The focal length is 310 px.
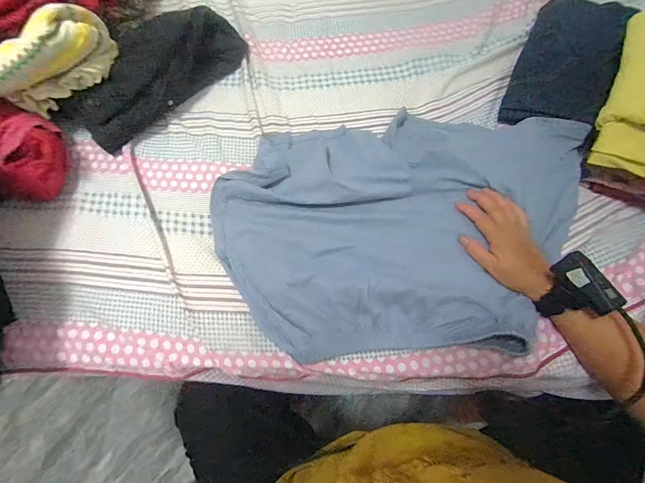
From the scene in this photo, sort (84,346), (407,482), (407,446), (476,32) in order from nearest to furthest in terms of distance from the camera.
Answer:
(407,482)
(407,446)
(84,346)
(476,32)

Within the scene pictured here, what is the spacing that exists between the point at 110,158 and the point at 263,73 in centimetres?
28.9

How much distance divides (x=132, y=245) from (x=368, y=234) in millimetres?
330

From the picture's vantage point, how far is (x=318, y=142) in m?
0.48

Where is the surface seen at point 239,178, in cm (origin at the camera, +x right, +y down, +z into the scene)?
(-11.9, -9.0, 44.6)

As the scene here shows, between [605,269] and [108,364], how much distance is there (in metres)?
0.66

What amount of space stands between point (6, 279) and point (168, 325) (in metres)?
0.23

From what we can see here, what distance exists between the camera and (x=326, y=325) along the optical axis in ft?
1.26

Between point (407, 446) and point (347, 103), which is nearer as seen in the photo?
point (407, 446)

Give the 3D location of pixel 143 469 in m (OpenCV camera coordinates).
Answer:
(-0.445, 0.565, 0.773)

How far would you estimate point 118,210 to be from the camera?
1.527 ft

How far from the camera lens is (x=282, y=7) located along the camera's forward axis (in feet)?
1.98

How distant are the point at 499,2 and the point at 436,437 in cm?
73.3

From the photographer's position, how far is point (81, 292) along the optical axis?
417mm

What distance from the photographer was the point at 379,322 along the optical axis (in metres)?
0.38

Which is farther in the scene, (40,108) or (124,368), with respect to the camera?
(40,108)

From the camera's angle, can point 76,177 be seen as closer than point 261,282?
No

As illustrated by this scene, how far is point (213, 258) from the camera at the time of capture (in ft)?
1.42

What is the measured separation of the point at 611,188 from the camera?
42.8 cm

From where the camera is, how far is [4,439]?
80.2 cm

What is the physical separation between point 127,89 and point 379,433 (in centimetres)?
60.3

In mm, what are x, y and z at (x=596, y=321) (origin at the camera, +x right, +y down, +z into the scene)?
(307, 90, 350)

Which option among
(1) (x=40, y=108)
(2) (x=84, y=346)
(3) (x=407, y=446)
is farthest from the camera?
(1) (x=40, y=108)
